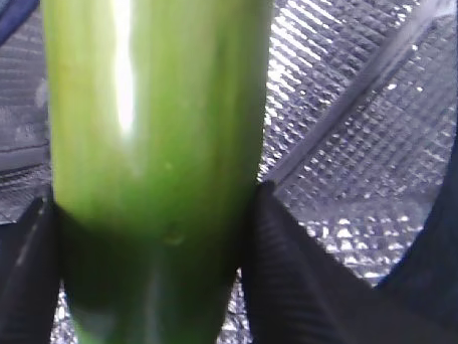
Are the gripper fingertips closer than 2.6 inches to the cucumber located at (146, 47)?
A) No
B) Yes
B) Yes
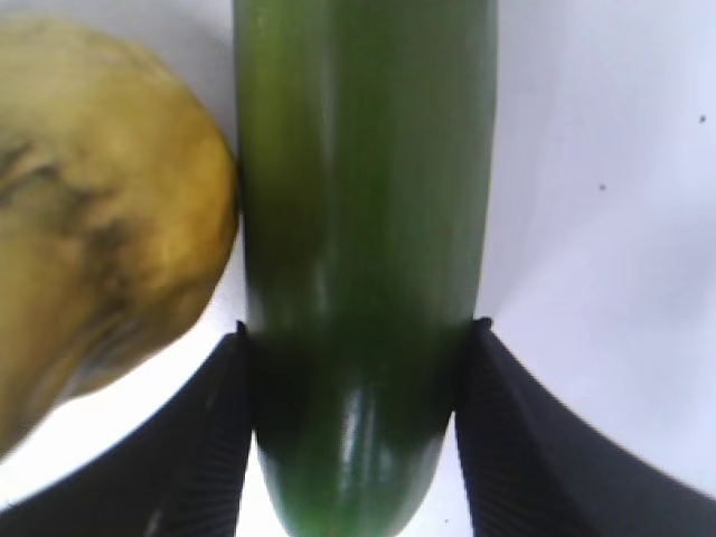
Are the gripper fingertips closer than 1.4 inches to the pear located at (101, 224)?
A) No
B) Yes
A) No
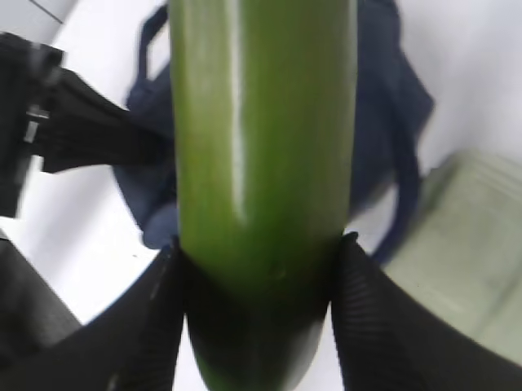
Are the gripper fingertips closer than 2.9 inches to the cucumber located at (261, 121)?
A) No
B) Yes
B) Yes
